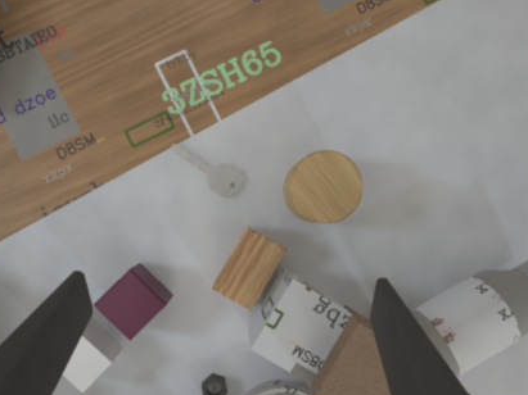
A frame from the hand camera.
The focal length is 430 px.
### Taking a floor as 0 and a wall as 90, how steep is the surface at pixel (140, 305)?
Approximately 0°

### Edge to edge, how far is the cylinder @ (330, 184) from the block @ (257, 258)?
Approximately 2.3 centimeters

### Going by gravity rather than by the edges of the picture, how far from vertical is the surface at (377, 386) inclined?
Approximately 79°

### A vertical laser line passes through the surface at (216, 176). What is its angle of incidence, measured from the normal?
Approximately 1°

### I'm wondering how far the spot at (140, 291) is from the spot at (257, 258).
Approximately 7.5 centimeters

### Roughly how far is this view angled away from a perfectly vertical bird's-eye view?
Approximately 5°

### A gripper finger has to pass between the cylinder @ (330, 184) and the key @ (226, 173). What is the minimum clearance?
Approximately 2.9 centimeters

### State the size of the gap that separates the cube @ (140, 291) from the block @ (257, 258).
Approximately 2.8 centimeters

